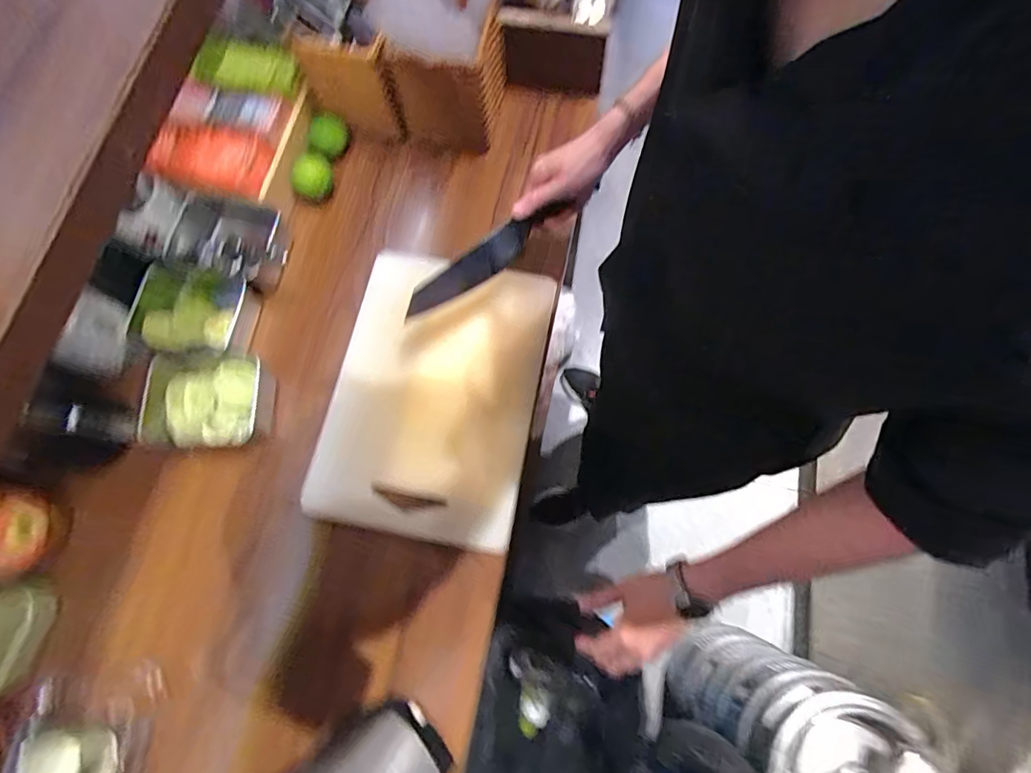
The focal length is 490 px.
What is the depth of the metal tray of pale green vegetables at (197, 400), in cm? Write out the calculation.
Edge pixels: (140, 400), (275, 400)
Actual span ≈ 16.5 cm
Span in pixels = 275 − 140 = 135 px
Depth = focal length × actual span ÷ span in pixels = 490 × 16.5 ÷ 135 = 59.9 cm
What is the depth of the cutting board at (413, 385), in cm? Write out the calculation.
Edge pixels: (443, 258), (386, 532)
Actual span ≈ 35.1 cm
Span in pixels = √((443 − 386)² + (532 − 258)²) = 280 px
Depth = focal length × actual span ÷ span in pixels = 490 × 35.1 ÷ 280 = 61.4 cm
